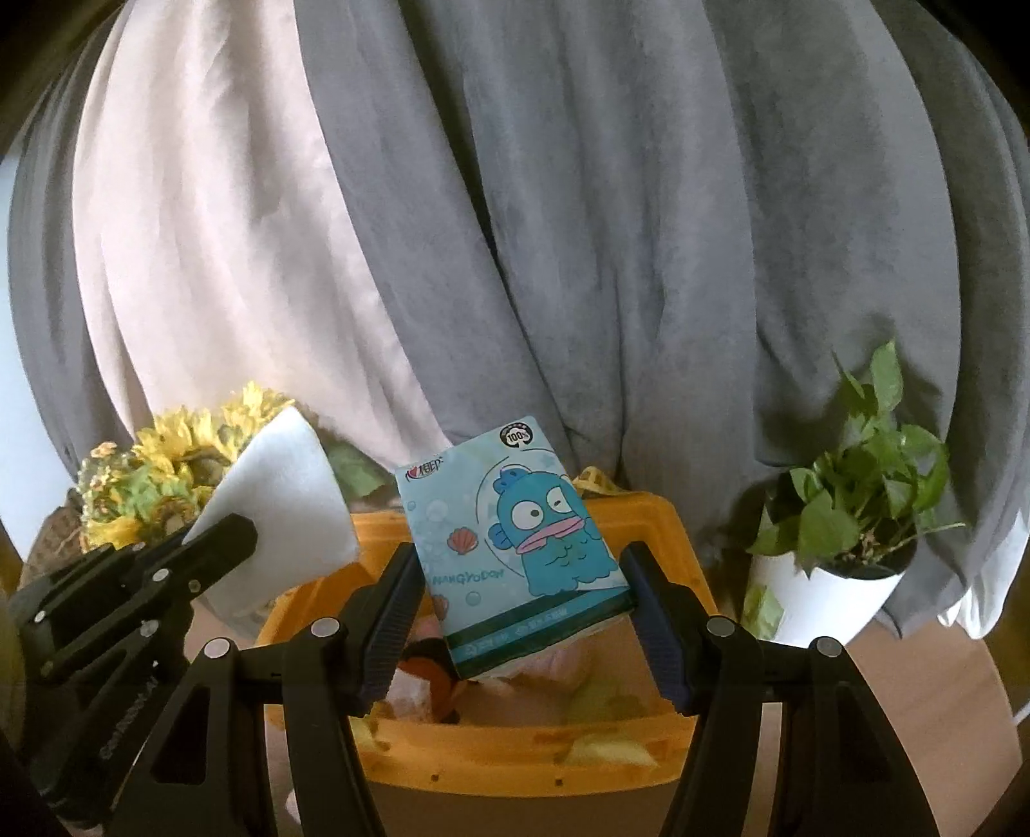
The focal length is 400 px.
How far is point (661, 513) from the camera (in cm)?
27.7
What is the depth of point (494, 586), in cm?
10.0
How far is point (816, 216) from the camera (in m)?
0.20
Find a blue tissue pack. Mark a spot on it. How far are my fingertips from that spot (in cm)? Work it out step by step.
Where the fingertips would meet: at (523, 551), depth ≈ 12.9 cm
Blue tissue pack: at (520, 570), depth ≈ 10.3 cm
Forward = object depth - fingertip depth = 10.3 - 12.9 = -2.6 cm
Right of the fingertips ≈ -0.1 cm
Down from the fingertips ≈ -0.2 cm
Straight-line distance = √(forward² + right² + down²) = √((-2.6)² + (-0.1)² + (-0.2)²) = 2.6 cm
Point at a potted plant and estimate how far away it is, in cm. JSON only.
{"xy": [842, 524], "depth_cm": 16.2}
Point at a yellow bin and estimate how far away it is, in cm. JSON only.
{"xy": [423, 756], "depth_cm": 14.6}
